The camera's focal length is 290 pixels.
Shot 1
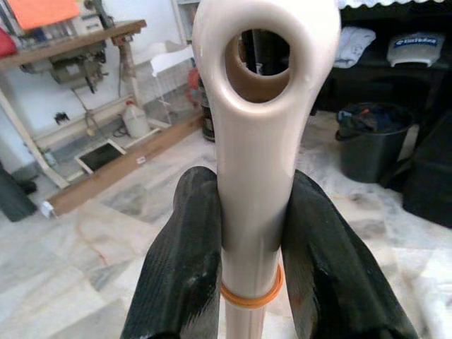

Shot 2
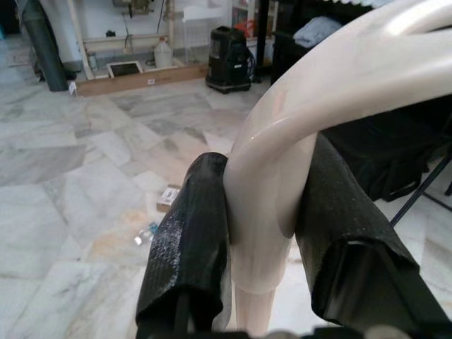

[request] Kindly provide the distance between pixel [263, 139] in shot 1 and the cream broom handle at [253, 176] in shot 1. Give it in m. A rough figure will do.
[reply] The actual distance between pixel [263, 139] in shot 1 and the cream broom handle at [253, 176] in shot 1 is close to 0.01 metres.
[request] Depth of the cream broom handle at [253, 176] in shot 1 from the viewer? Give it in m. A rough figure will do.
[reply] Looking through the camera, the cream broom handle at [253, 176] in shot 1 is about 0.07 metres away.
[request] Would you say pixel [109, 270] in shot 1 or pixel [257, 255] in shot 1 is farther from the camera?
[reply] Comparing how far pixel [109, 270] in shot 1 and pixel [257, 255] in shot 1 are from the camera, the farther is pixel [109, 270] in shot 1.
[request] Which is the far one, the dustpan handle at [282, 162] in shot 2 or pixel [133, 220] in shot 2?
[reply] For the dustpan handle at [282, 162] in shot 2 versus pixel [133, 220] in shot 2, the deeper object is pixel [133, 220] in shot 2.
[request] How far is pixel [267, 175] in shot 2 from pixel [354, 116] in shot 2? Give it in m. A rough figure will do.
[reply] The distance of pixel [267, 175] in shot 2 from pixel [354, 116] in shot 2 is about 0.03 metres.
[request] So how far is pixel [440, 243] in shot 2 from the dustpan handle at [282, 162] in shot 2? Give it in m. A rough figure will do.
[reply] The estimated distance from the dustpan handle at [282, 162] in shot 2 to pixel [440, 243] in shot 2 is 1.25 metres.
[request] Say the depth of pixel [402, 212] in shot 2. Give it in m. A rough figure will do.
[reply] The range from the camera to pixel [402, 212] in shot 2 is 1.00 metres.
